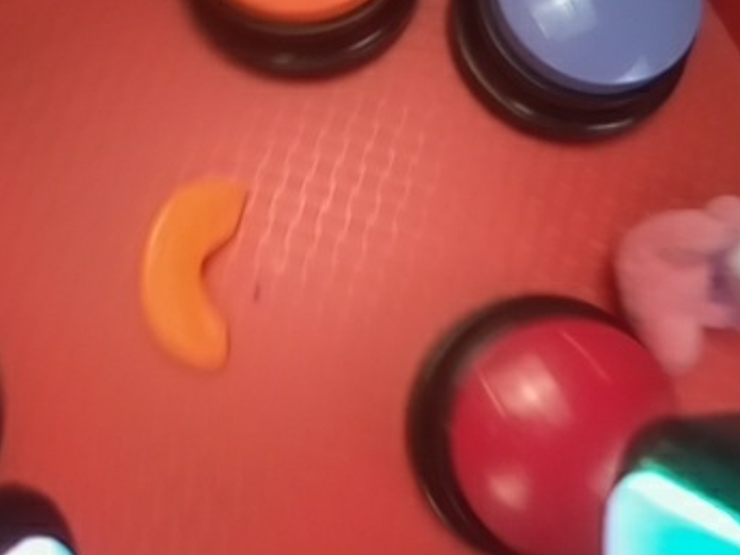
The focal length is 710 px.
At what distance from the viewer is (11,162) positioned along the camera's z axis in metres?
0.24

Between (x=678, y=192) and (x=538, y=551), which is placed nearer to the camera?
(x=538, y=551)

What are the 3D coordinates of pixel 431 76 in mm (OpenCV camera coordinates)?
(22, -73, 256)

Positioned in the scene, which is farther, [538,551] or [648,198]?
[648,198]

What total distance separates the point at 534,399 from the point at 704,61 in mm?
153

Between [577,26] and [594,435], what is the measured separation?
0.424 ft

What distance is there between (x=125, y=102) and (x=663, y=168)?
195 mm

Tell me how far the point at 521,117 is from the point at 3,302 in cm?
18.8

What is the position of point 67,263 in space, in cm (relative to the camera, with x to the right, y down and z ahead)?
(-10.2, -0.5, 23.7)

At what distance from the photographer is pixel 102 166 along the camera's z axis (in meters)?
0.24

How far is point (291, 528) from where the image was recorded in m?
0.23

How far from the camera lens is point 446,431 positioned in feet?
0.71

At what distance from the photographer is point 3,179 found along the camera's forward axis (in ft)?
0.78

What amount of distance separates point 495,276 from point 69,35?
0.571 ft

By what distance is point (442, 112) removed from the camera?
25.4cm

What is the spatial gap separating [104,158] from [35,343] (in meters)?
0.07

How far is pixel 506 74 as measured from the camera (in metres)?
0.24

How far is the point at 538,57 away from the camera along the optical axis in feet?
0.75

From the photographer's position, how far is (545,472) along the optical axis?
0.21 metres

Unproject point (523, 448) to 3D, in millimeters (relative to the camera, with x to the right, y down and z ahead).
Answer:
(45, 50, 208)
